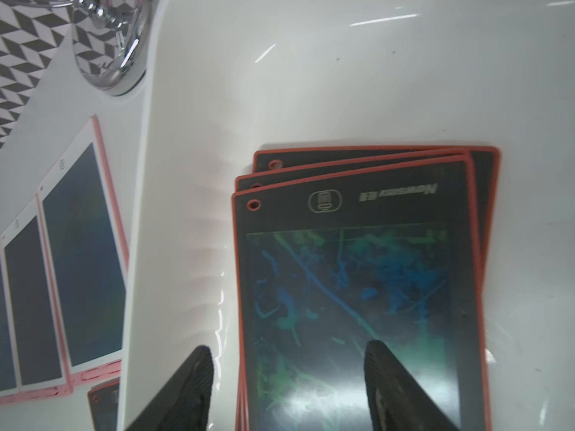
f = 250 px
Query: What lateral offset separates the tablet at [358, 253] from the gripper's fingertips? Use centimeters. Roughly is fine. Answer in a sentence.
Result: The side offset from the fingertips to the tablet at [358, 253] works out to 5 cm right.
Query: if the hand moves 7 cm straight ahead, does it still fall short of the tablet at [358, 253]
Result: No.
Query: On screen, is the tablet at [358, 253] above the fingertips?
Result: Yes.
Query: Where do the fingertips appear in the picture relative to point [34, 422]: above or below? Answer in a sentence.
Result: The fingertips appear above point [34, 422] in the picture.
